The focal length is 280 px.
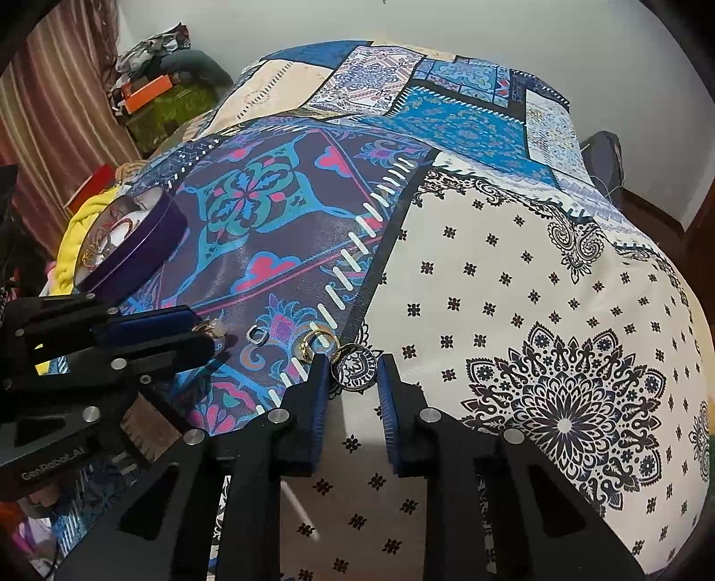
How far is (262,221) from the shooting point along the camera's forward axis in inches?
6.18

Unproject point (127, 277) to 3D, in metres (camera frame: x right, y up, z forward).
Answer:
(-0.151, 0.012, 0.143)

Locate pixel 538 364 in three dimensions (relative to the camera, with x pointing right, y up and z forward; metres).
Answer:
(0.088, -0.032, 0.103)

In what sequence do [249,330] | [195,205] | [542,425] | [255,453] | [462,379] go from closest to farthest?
[255,453]
[542,425]
[462,379]
[249,330]
[195,205]

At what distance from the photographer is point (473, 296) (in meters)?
0.13

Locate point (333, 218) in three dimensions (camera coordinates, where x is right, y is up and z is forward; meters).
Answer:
(-0.009, 0.042, 0.147)

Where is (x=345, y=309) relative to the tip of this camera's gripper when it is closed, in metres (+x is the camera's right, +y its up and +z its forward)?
(-0.003, 0.029, 0.006)

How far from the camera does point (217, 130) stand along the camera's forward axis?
0.40 meters

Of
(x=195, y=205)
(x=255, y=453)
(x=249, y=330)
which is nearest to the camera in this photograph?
(x=255, y=453)

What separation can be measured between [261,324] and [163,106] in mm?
1609

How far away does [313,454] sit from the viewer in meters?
0.07

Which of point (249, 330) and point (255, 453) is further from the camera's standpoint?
point (249, 330)

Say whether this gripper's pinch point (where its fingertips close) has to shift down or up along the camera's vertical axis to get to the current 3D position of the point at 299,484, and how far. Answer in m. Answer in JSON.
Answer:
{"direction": "down", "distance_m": 0.040}

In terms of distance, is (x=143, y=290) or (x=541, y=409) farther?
(x=143, y=290)

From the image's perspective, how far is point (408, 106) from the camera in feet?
1.25

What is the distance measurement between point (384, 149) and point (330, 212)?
3.08 inches

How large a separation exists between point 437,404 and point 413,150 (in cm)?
17.3

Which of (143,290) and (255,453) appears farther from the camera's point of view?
(143,290)

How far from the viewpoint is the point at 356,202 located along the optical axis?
149mm

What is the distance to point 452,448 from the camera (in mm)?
63

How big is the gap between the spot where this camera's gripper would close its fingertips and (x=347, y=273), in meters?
0.05

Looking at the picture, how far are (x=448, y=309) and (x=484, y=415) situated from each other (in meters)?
0.05

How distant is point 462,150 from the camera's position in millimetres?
272

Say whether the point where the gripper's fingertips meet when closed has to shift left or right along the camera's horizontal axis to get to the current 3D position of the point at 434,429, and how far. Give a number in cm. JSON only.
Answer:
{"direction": "right", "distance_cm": 2.4}

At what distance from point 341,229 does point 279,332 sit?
0.206ft

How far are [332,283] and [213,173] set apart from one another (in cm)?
15.5

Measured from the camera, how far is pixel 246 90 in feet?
1.40
